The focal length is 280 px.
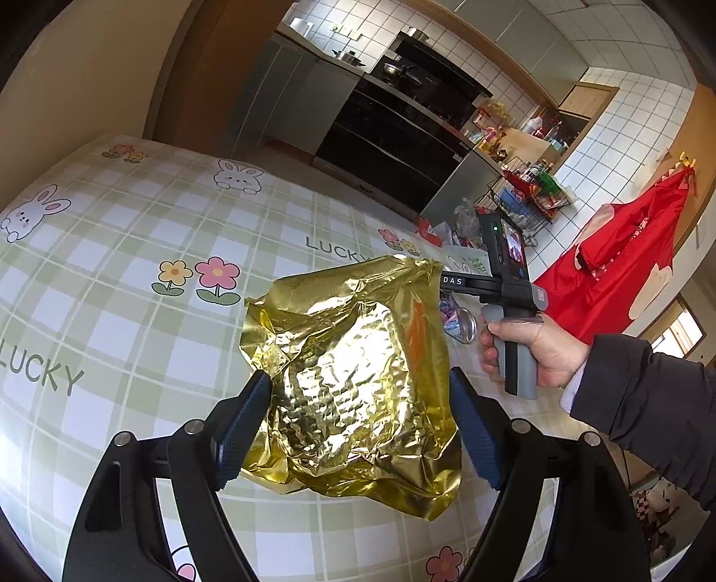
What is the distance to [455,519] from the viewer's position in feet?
0.561

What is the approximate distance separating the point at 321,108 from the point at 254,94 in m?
0.810

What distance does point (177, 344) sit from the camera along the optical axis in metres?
0.164

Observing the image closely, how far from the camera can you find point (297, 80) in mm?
1252

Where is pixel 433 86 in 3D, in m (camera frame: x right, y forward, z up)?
(0.631, 1.691, 1.717)

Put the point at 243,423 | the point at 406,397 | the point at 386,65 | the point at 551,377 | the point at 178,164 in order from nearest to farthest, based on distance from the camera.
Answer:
the point at 243,423, the point at 406,397, the point at 551,377, the point at 178,164, the point at 386,65

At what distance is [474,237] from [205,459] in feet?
5.719

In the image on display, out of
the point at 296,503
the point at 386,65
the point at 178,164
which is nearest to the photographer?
the point at 296,503

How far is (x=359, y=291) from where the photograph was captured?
0.439 feet

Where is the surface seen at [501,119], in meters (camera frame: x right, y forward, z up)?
(1.285, 1.804, 1.575)

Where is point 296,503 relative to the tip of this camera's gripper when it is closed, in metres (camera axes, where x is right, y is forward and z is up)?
(-0.037, 0.005, -0.095)

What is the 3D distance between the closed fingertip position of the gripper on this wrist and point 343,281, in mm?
44

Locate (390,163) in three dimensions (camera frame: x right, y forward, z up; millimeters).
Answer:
(254, 1823, 975)

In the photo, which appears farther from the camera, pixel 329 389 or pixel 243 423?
pixel 329 389

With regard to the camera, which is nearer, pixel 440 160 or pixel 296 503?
pixel 296 503

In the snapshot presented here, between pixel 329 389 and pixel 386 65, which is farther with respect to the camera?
pixel 386 65

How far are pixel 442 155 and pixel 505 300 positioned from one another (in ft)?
6.048

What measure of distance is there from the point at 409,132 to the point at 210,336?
6.357 ft

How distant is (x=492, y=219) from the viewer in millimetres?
293

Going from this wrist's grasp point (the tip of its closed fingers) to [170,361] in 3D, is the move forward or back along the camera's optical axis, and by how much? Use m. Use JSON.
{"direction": "forward", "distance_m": 0.022}

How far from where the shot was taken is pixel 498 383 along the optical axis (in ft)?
1.129

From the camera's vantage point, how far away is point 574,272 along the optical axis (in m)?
0.865

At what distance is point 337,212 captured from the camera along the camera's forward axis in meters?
0.417

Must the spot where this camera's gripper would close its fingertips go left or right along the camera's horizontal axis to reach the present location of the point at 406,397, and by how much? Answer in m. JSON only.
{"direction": "right", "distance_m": 0.022}

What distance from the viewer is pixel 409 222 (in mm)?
2050

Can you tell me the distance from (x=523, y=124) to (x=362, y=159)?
5.257 ft

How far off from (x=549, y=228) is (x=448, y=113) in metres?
1.300
